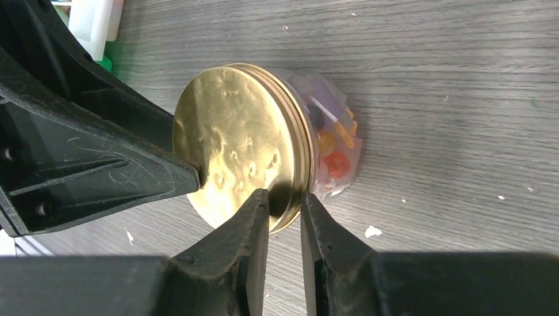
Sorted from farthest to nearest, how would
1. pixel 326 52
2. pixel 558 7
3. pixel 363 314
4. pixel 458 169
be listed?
pixel 326 52
pixel 458 169
pixel 558 7
pixel 363 314

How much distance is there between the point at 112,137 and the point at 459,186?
0.16 m

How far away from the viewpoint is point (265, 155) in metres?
0.14

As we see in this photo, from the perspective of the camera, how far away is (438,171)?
0.540ft

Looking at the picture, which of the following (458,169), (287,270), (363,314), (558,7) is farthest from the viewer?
(287,270)

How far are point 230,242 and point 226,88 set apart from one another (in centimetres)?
8.4

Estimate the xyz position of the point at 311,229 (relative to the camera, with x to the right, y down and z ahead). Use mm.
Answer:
(9, 21, 99)

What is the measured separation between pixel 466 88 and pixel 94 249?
447 millimetres

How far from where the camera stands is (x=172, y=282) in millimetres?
39

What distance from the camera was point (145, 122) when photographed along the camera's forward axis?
7.65 inches

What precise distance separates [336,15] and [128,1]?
21.4cm

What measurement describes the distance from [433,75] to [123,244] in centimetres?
35.8

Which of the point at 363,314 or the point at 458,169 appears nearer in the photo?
the point at 363,314

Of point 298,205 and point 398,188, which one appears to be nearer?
point 298,205

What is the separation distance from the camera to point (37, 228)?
0.533 ft

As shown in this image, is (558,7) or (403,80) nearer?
(558,7)

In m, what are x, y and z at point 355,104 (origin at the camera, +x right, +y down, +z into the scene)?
(0.042, -0.029, 0.187)

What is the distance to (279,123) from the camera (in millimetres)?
138

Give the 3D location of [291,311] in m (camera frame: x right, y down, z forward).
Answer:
(0.009, 0.108, 0.240)

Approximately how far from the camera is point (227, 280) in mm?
55

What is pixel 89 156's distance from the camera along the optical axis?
0.16 m

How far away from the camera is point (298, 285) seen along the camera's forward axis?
23.2cm

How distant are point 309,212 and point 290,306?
0.501 feet
